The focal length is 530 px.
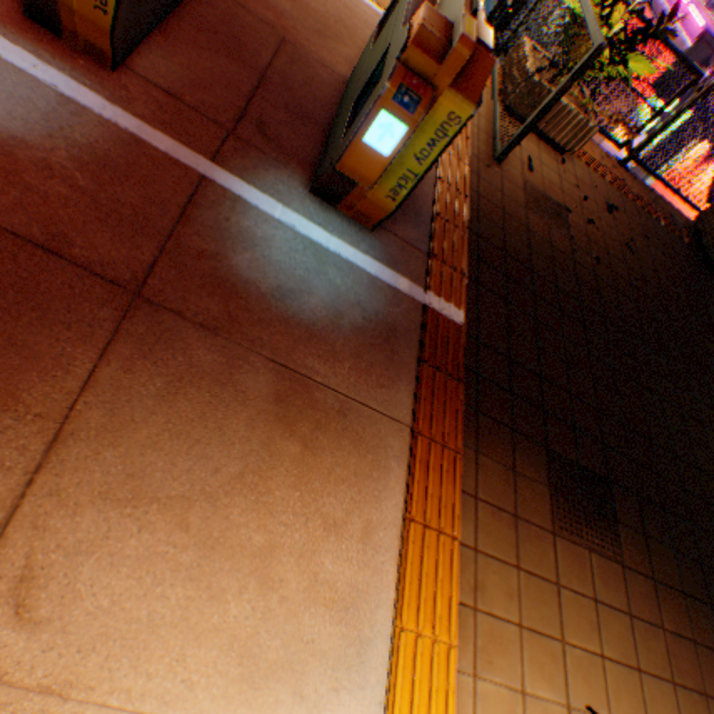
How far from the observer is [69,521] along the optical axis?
5.80 feet

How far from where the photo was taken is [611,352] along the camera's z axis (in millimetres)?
4614

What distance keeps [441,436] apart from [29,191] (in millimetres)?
2324

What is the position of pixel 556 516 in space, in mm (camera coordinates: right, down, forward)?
(1177, 954, 3137)

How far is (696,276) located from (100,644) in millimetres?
7646

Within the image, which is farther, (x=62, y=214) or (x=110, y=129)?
(x=110, y=129)

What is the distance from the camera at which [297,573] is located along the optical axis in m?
2.10

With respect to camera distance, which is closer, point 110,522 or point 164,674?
point 164,674

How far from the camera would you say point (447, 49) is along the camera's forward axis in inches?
107

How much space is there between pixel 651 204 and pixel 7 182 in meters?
7.63

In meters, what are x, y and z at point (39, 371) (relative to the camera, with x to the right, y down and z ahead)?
(-1.20, 0.06, 1.98)

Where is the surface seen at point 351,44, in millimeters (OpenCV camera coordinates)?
(-61, -2770, 4983)

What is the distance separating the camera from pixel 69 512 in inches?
70.1

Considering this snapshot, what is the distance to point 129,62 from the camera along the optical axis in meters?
3.21

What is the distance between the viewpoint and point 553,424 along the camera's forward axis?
11.8ft

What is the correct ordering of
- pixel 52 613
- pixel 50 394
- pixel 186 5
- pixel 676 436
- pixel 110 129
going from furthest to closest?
pixel 676 436, pixel 186 5, pixel 110 129, pixel 50 394, pixel 52 613

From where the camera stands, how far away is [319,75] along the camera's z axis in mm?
4362

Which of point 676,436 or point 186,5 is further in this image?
point 676,436

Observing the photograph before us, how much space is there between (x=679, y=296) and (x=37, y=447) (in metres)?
6.60

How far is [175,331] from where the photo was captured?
240 cm

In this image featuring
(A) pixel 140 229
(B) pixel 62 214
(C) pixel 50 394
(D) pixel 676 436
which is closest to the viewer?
(C) pixel 50 394

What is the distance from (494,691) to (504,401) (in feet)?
5.57

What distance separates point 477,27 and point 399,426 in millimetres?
2231
